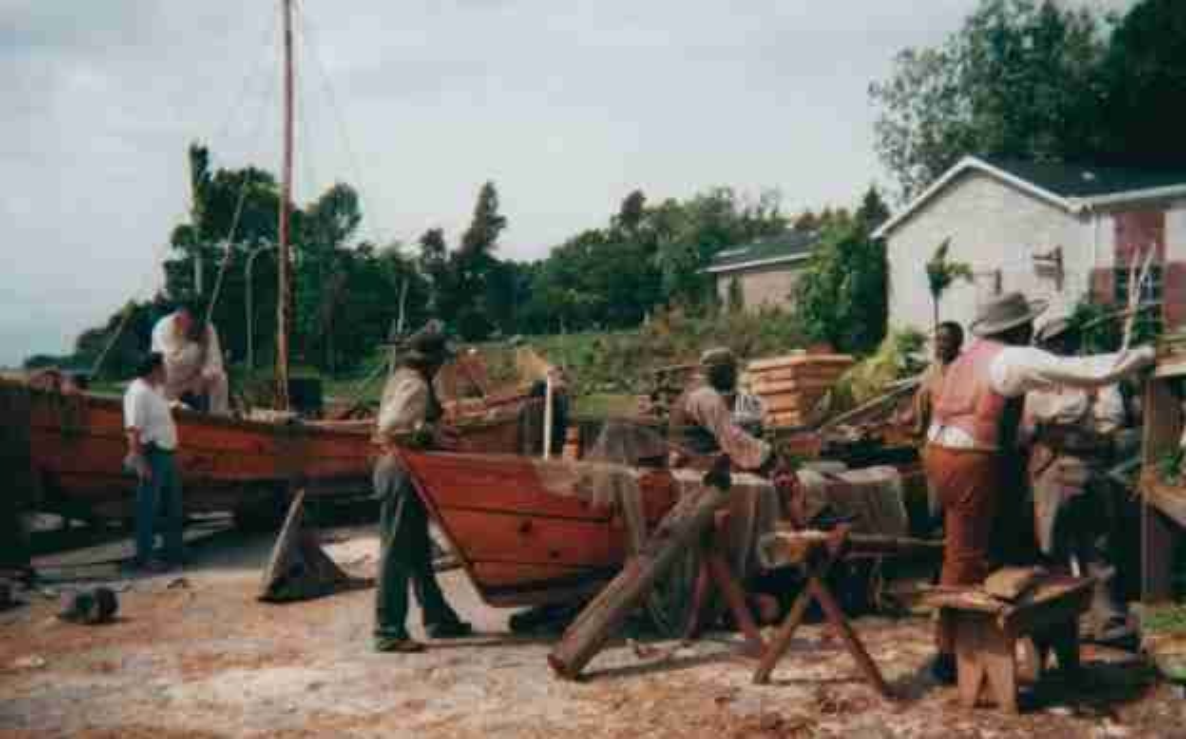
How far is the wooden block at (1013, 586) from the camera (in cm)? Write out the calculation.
Endpoints: (981, 584), (1038, 583)
True span ≈ 27.1 cm
Span in the image = √((1038 - 981)² + (584 - 583)²) = 57 px
Focal length ≈ 1030 px
Distance = focal length · true span / span in the image = 1030 · 27.1 / 57 = 489.7 cm
